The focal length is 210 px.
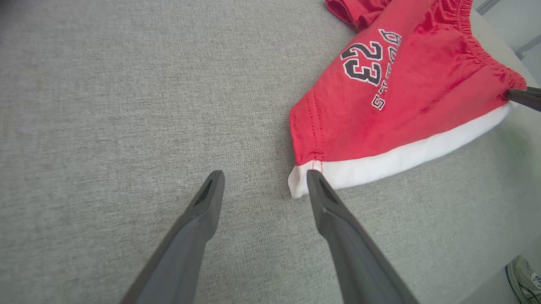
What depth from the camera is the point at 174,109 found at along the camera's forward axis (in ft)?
0.412

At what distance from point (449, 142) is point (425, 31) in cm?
15.6

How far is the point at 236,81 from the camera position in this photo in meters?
0.145

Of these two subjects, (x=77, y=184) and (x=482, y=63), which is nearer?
(x=77, y=184)

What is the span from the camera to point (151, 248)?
0.340 feet

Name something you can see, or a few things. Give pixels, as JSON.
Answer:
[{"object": "pale shoe", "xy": [523, 274]}]

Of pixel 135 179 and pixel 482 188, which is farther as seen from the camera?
pixel 482 188

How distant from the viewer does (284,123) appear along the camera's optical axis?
5.75 inches

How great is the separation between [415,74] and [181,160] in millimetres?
237

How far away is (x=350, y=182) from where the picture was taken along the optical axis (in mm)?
133

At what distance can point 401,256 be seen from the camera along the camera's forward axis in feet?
0.489

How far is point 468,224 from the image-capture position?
18.0 cm

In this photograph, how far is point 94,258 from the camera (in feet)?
0.312

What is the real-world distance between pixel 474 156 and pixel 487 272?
0.368ft

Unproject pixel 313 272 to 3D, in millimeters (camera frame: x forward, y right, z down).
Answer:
(127, 27, 68)

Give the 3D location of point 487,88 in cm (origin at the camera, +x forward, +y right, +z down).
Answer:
(19.9, 22.1, -7.5)

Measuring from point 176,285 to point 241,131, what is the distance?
94 millimetres

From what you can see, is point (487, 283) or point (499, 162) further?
point (499, 162)
